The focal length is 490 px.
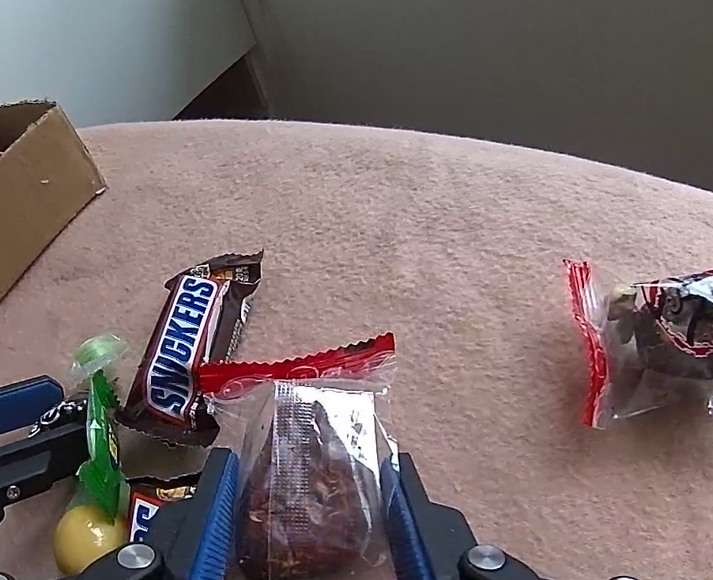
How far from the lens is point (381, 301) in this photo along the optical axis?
171mm

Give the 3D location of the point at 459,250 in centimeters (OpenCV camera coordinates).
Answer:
(3.9, -1.5, 18.0)

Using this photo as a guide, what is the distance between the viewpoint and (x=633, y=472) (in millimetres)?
117

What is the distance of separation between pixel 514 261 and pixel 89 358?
6.38 inches

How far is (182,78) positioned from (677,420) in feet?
2.209

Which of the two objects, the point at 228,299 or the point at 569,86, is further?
the point at 569,86

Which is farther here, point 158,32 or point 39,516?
point 158,32

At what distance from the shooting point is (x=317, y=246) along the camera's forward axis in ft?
0.638

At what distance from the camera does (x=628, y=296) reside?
0.131 meters

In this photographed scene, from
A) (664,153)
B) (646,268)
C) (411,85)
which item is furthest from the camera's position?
(411,85)

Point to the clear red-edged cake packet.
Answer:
[310, 475]

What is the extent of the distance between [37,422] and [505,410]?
170mm

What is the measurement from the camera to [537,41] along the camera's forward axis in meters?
0.531

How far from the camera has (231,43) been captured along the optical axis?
668 mm

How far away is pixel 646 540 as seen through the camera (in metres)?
0.104

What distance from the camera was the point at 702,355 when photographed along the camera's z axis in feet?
0.368

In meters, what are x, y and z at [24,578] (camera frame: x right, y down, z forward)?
(-0.116, 0.101, 0.120)

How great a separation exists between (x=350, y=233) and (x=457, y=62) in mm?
525
